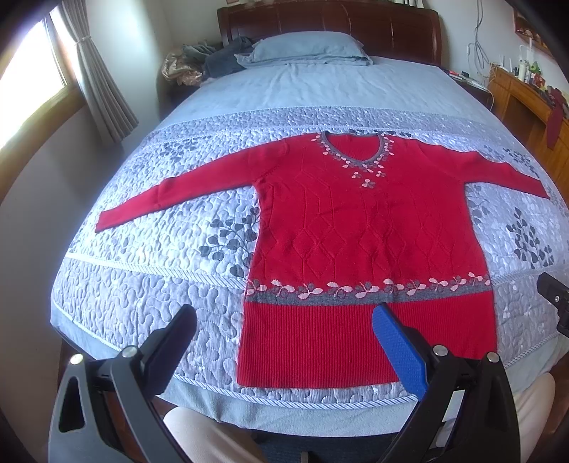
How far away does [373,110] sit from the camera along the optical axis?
1.965 feet

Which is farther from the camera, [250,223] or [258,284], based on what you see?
[250,223]

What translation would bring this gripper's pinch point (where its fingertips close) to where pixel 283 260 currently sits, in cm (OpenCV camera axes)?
(0.0, -0.9, 18.9)

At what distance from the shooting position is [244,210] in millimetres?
397

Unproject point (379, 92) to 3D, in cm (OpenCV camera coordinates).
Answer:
(39.4, -62.1, 68.7)

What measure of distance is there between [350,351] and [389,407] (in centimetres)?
10.2

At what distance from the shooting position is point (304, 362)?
23.5cm

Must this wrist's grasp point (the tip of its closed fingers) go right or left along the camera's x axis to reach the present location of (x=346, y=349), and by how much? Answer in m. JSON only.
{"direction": "right", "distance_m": 0.077}

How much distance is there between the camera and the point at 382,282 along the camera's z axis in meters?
0.275

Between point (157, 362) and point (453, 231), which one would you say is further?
point (453, 231)

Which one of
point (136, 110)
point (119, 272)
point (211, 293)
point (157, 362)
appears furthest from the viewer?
point (136, 110)

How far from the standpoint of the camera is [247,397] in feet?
0.727

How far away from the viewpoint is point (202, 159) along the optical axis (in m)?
0.523

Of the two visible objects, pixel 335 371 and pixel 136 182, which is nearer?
pixel 335 371

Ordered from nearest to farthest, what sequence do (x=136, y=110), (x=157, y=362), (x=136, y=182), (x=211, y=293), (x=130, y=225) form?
(x=157, y=362) → (x=211, y=293) → (x=130, y=225) → (x=136, y=182) → (x=136, y=110)

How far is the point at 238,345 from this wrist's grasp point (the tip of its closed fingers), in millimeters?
167

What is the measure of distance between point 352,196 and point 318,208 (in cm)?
7.2

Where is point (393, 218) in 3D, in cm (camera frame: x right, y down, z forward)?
(18.7, -4.2, 34.2)

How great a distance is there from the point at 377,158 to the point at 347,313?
0.371 m

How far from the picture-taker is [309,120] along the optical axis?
0.592 meters

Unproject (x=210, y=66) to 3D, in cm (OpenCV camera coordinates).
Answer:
(-47.3, -113.1, 100.8)

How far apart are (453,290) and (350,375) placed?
195mm

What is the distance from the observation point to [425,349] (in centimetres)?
6.9

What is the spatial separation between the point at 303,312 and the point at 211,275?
147 millimetres

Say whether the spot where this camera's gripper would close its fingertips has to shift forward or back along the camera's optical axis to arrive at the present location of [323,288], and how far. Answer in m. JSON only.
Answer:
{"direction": "forward", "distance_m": 0.153}

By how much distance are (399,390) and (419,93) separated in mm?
1081
